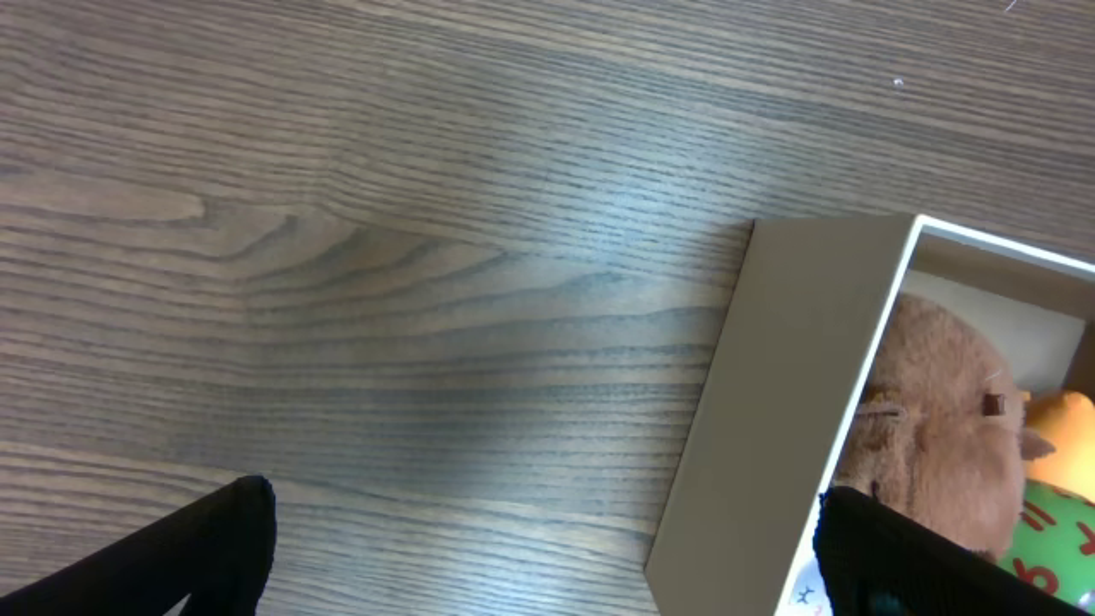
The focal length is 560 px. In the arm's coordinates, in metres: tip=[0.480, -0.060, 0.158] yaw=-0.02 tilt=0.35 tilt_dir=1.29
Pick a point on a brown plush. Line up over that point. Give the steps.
Brown plush: pixel (941, 444)
Spot straight below the gripper: (514, 339)
Error right in the image ≈ 0.128 m
Error up in the image ≈ -0.014 m
Image right, in the arm's axes = (cos(yaw), sin(yaw)) = (cos(-0.02), sin(-0.02)) = (1.000, -0.020)
Image up, in the arm's axes = (-sin(yaw), cos(yaw)) = (0.020, 1.000)
Move = error right × image right + error up × image up = 0.128 × (1.000, -0.020) + (-0.014) × (0.020, 1.000) = (0.128, -0.017) m
Target = tip + move = (0.480, -0.060) + (0.128, -0.017) = (0.608, -0.077) m
Length of the move = √(0.128² + (-0.017)²) = 0.129 m
Already lined up (within 0.02 m)? 0.129 ≥ 0.02, so no
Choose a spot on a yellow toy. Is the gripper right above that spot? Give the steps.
Yellow toy: pixel (1063, 411)
Spot straight below the gripper: (514, 339)
Error right in the image ≈ 0.237 m
Error up in the image ≈ -0.024 m
Image right, in the arm's axes = (cos(yaw), sin(yaw)) = (cos(-0.02), sin(-0.02)) = (1.000, -0.020)
Image up, in the arm's axes = (-sin(yaw), cos(yaw)) = (0.020, 1.000)
Move = error right × image right + error up × image up = 0.237 × (1.000, -0.020) + (-0.024) × (0.020, 1.000) = (0.237, -0.029) m
Target = tip + move = (0.480, -0.060) + (0.237, -0.029) = (0.717, -0.089) m
Length of the move = √(0.237² + (-0.029)²) = 0.239 m
Lined up (within 0.02 m)? 0.239 ≥ 0.02, so no
